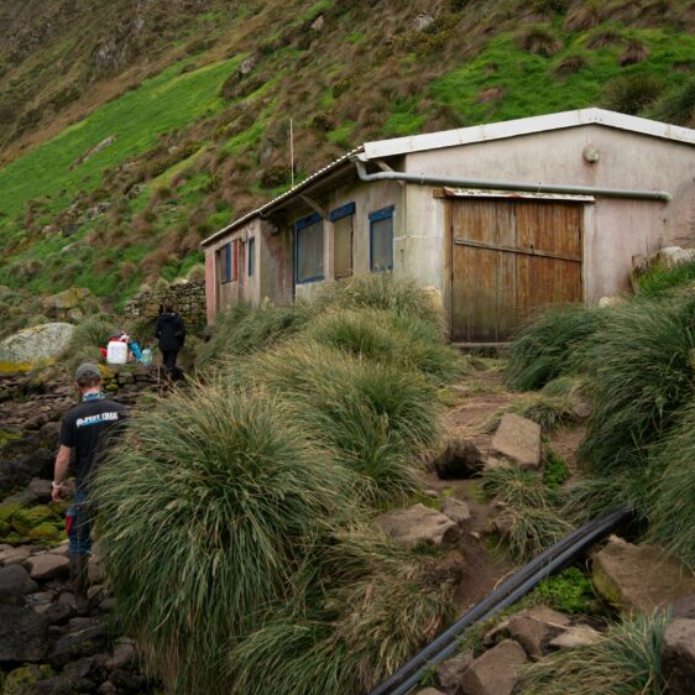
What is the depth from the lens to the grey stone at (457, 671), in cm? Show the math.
Edge pixels: (467, 650), (445, 690)
Actual size parallel to the image plane: about 22.8 cm
Size in the image = sqrt((467 - 445)^2 + (690 - 650)^2) = 46 px
Focal length: about 820 px
Depth = focal length * actual size / size in the image = 820 * 22.8 / 46 = 406.4 cm
